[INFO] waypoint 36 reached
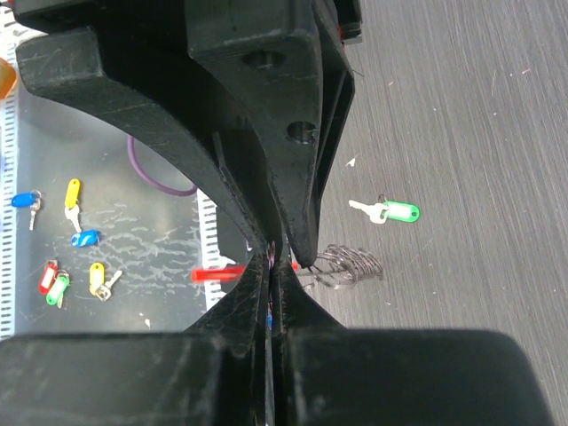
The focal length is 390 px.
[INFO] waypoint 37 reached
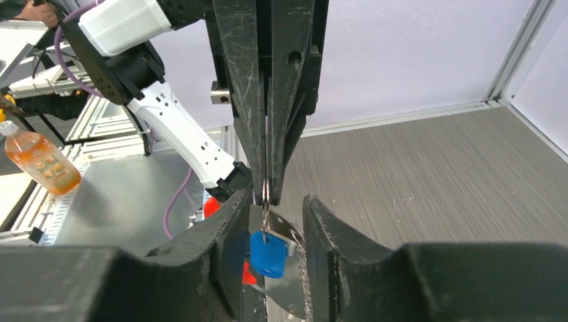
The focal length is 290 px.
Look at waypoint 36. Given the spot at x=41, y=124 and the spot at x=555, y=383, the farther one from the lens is the spot at x=41, y=124.
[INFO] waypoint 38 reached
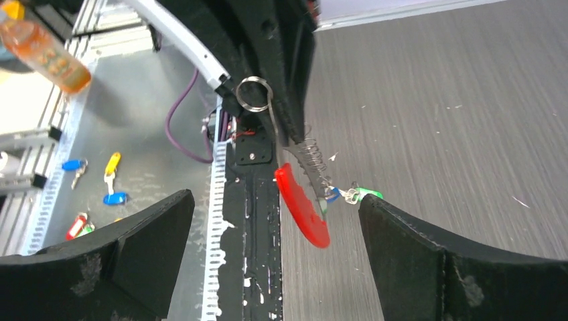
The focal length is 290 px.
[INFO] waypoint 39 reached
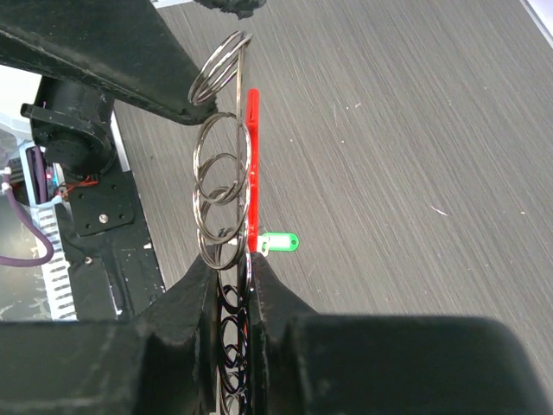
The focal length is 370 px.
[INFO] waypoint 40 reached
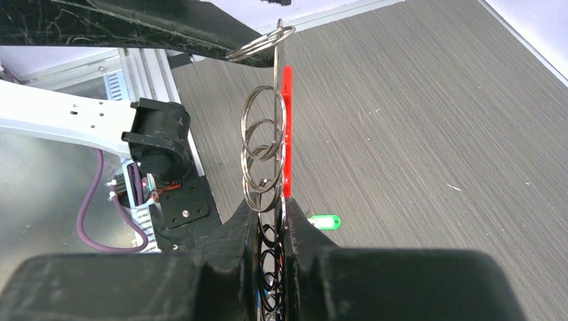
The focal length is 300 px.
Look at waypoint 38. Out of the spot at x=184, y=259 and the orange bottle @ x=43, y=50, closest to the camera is the spot at x=184, y=259.
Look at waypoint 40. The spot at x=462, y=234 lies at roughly 46.5 cm from the camera.
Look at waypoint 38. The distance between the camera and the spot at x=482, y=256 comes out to 6.6 cm.
